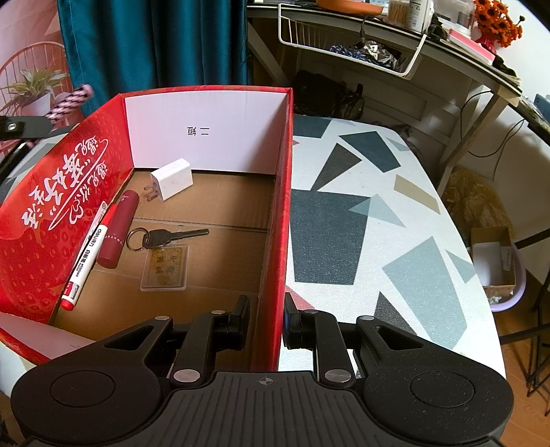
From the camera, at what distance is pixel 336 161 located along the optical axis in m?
0.393

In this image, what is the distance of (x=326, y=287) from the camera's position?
0.249 meters

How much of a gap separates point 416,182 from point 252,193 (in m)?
0.286

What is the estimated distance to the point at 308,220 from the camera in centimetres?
30.6

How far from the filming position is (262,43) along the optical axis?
0.671 meters

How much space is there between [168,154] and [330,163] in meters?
0.247

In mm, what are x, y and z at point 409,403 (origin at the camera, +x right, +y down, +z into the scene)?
(32, 37, 42)

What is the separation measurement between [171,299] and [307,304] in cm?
12.9

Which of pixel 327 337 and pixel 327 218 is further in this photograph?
pixel 327 218

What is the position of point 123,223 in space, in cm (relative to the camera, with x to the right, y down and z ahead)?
(-16.1, -1.9, 26.2)

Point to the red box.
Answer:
[282,213]

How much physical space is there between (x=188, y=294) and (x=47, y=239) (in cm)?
15.4

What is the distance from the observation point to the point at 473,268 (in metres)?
0.271

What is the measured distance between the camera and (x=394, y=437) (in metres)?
0.035

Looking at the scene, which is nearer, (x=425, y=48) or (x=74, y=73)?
(x=425, y=48)

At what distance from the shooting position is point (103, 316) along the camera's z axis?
0.206 meters

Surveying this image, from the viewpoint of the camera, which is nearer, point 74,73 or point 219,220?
point 219,220

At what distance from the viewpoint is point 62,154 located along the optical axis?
18.7 centimetres
